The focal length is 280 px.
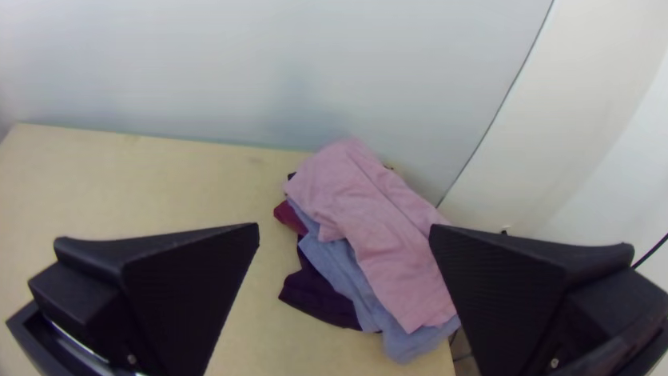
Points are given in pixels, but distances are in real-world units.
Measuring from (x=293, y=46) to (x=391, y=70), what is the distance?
0.207 meters

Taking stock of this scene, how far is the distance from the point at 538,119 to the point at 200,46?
0.917 metres

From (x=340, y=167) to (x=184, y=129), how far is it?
40.9 cm

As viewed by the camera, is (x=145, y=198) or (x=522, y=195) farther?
(x=522, y=195)

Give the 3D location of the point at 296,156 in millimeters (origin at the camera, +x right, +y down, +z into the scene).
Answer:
(-79, -65, 563)

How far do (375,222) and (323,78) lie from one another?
12.75 inches

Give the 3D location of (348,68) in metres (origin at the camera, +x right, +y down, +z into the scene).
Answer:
(0.028, -0.237, 0.509)

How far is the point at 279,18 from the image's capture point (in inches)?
16.40

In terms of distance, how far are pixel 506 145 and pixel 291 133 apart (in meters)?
0.638

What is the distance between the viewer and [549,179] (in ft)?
3.018

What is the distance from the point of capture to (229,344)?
305 mm

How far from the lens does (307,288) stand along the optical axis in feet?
1.198

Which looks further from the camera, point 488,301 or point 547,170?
point 547,170

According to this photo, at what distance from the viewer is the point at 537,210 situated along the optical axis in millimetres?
1109

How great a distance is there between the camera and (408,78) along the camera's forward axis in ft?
1.762

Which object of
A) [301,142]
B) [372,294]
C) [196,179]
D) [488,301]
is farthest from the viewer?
[301,142]

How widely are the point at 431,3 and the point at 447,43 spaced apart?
3.89 inches

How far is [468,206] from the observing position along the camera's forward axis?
0.949m

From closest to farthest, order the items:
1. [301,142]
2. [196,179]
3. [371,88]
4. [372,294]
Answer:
[372,294]
[196,179]
[371,88]
[301,142]

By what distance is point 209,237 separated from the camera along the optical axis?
73mm

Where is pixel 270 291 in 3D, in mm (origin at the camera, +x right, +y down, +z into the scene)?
(-92, 151, 371)

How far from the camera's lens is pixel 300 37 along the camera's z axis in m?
0.450
